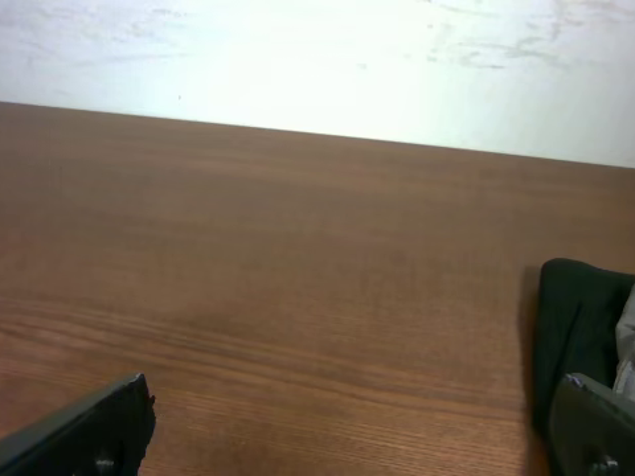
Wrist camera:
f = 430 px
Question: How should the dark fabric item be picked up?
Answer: Pinch a raised fold of the fabric gently between the gripper fingers and lift it slowly.

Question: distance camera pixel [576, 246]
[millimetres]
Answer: 408 millimeters

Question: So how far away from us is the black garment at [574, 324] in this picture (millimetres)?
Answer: 299 millimeters

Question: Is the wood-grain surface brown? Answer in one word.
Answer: Yes

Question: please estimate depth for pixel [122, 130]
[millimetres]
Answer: 627 millimeters

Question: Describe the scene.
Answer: A brown wood-grain surface fills most of the view, with a pale, scuffed area beyond its far edge. A dark, fabric-like item with something grey beside it sits at the right edge. Two black gripper fingers show in the bottom corners.

